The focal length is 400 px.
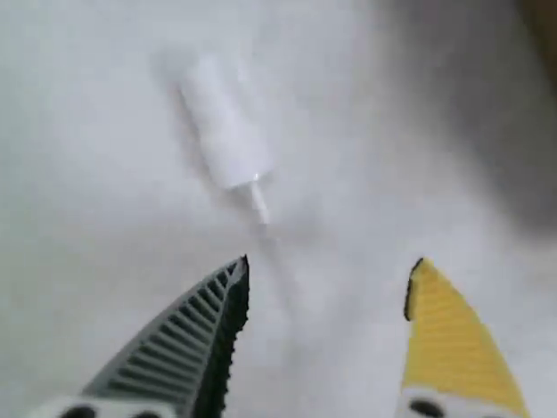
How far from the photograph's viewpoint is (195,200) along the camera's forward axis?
0.14 m

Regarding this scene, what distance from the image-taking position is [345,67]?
0.12 m

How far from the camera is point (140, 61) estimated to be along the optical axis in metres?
0.12

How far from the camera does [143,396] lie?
7.7 cm

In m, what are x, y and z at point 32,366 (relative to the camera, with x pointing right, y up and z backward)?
(-0.105, -0.067, -0.171)

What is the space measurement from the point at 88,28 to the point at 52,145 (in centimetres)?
3.9

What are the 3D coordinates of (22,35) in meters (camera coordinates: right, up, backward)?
(-0.072, 0.049, -0.112)

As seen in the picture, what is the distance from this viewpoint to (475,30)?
117 mm

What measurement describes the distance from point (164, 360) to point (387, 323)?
0.11 metres

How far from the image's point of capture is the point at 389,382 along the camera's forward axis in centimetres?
18.2

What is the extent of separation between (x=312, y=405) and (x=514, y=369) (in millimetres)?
91

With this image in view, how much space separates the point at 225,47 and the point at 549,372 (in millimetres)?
194

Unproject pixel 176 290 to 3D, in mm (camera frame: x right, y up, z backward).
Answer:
(-40, -32, -155)

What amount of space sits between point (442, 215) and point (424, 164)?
0.071 feet

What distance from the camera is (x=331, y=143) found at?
0.428 ft

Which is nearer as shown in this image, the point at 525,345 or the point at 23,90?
the point at 23,90

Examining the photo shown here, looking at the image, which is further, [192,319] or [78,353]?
[78,353]

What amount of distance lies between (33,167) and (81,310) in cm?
6.0

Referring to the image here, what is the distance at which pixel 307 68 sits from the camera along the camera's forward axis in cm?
12.0

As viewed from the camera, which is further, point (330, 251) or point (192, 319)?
point (330, 251)

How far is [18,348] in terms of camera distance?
0.17 meters
